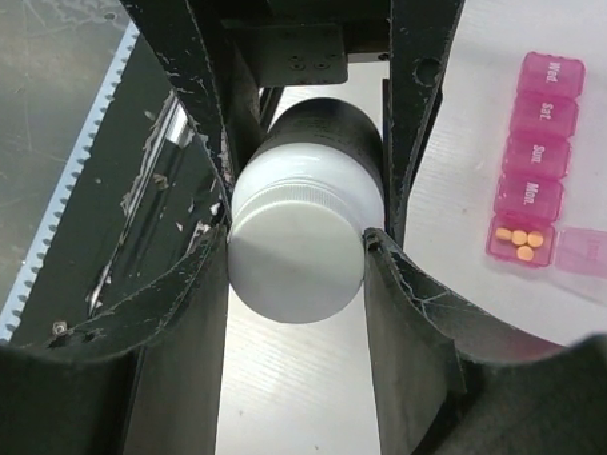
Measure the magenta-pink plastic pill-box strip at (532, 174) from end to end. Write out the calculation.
Actual span ≈ 13.9 cm
Edges: (517, 263), (554, 57)
Span in the image = √((554 − 517)² + (263 − 57)²) = 209 px
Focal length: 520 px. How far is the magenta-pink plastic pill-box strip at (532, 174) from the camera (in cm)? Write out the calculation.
Depth = focal length × actual span ÷ span in the image = 520 × 13.9 ÷ 209 = 34.6 cm
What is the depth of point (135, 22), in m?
0.150
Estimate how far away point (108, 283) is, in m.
0.370
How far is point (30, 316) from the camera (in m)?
0.370
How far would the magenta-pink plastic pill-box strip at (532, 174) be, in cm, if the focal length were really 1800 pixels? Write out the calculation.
Depth = focal length × actual span ÷ span in the image = 1800 × 13.9 ÷ 209 = 119.7 cm
